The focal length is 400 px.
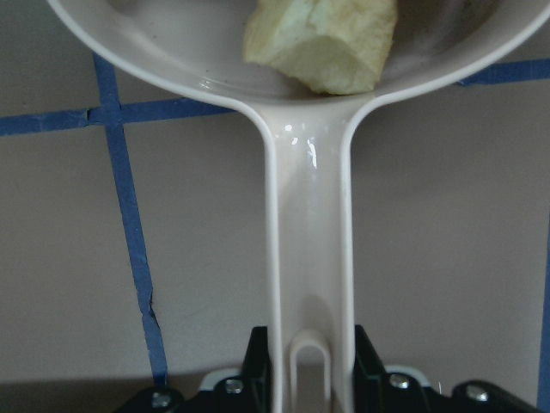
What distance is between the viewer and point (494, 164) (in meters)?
0.217

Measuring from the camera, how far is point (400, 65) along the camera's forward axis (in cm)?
17.8

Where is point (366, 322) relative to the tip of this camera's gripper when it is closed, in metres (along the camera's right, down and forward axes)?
(0.042, 0.012, 0.079)

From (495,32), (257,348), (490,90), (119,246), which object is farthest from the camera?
(119,246)

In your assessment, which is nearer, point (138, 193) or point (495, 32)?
point (495, 32)

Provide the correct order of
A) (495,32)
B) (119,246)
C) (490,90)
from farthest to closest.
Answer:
(119,246), (490,90), (495,32)

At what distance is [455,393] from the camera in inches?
4.08

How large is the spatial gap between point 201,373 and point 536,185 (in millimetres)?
224

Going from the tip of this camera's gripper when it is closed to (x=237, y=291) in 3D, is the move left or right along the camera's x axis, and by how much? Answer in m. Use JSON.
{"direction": "left", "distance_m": 0.035}

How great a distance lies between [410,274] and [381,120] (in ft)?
0.295

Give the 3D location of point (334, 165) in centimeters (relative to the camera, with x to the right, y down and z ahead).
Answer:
(2.0, -1.4, 13.8)

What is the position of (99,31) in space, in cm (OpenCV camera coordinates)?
(-7.0, -6.9, 15.7)

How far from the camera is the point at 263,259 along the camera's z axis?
0.758 feet

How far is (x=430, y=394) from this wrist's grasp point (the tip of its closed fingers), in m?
0.064

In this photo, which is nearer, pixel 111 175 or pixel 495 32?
pixel 495 32

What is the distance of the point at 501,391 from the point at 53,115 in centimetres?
23.1

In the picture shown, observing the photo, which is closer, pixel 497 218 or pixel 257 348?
pixel 257 348

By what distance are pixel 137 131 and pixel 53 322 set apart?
129 mm

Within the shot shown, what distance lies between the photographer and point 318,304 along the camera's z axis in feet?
0.451

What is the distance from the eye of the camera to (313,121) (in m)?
0.140

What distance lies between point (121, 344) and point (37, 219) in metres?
0.089

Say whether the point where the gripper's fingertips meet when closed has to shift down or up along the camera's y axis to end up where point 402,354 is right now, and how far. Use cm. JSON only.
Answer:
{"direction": "down", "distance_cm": 3.3}

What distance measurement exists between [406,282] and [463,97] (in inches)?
4.20

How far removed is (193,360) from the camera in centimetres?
24.7

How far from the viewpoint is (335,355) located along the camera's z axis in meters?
0.132

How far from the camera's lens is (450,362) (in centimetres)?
24.5

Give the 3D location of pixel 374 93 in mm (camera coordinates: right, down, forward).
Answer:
(37, -43, 151)
